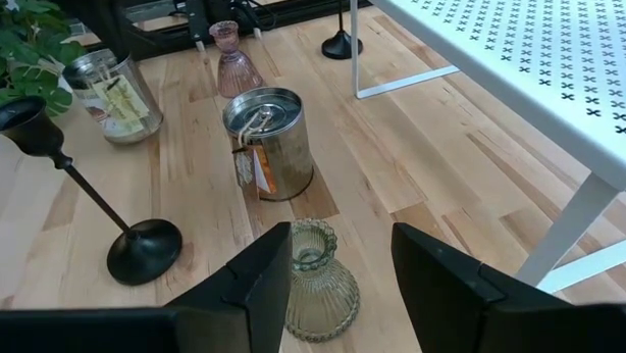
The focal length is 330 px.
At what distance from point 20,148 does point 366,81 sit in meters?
0.406

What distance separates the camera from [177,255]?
0.315 meters

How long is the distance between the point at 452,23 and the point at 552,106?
0.369 feet

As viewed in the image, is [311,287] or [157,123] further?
[157,123]

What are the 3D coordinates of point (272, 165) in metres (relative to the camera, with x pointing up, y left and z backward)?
(0.010, 0.037, -0.310)

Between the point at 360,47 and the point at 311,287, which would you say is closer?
the point at 311,287

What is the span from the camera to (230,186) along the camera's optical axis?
37.2 cm

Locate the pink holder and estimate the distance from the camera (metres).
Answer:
[233, 65], 0.479 metres

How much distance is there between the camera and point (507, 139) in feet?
1.248

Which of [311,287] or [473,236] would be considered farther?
[473,236]

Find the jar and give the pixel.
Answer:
(114, 91)

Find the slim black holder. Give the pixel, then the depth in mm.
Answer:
(127, 239), 303 mm

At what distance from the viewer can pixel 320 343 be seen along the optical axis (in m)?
0.252

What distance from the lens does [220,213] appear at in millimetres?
347

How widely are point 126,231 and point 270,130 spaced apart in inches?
6.19

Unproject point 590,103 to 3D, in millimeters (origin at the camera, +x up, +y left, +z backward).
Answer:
(40, -150, -175)

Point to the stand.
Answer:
(555,65)

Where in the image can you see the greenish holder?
[315,285]

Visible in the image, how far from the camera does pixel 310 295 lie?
236mm

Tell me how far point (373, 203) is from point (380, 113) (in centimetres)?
14.9

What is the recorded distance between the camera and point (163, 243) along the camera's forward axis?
0.311 m

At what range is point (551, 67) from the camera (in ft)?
0.659
